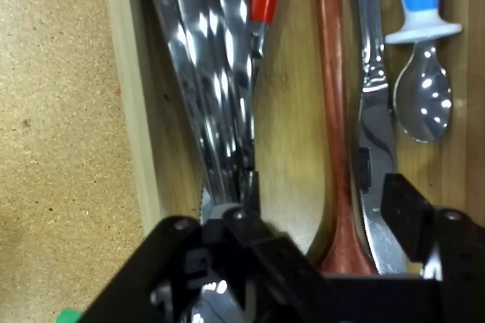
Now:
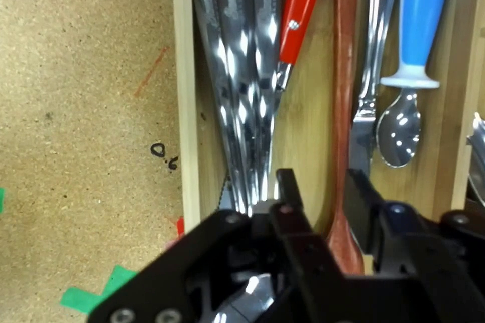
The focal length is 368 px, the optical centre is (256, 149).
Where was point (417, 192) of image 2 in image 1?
[444, 171]
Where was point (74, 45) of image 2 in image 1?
[46, 44]
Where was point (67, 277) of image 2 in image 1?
[60, 298]
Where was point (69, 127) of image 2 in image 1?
[49, 133]
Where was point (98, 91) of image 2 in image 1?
[76, 92]
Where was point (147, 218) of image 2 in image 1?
[140, 229]
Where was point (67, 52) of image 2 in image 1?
[40, 52]
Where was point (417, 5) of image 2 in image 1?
out of view
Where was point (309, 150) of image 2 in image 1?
[297, 129]
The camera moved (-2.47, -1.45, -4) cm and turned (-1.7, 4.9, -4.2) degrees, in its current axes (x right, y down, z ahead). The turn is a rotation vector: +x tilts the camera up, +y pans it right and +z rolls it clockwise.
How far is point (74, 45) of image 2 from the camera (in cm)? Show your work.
Same point in image 1: (46, 44)
Lens distortion: small
Without the rotation = (46, 44) rotated by (1.7, -4.9, 4.2) degrees = (9, 9)
Shift in x = 9 - 74 = -65 px
Pixels from centre = 9 - 256 = -247 px
Depth = (focal length * move right - pixels from centre * move ahead) / shift = (368 * (-2.47) - (-247) * (-4)) / (-65) = (-908.96 - 988) / (-65) = -1896.96 / (-65) = 29.2 cm
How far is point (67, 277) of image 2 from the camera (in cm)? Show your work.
Same point in image 1: (60, 298)
Lens distortion: small
Without the rotation = (60, 298) rotated by (1.7, -4.9, 4.2) degrees = (9, 276)
Shift in x = 9 - 67 = -58 px
Pixels from centre = 9 - 256 = -247 px
Depth = (focal length * move right - pixels from centre * move ahead) / shift = (368 * (-2.47) - (-247) * (-4)) / (-58) = (-908.96 - 988) / (-58) = -1896.96 / (-58) = 32.7 cm
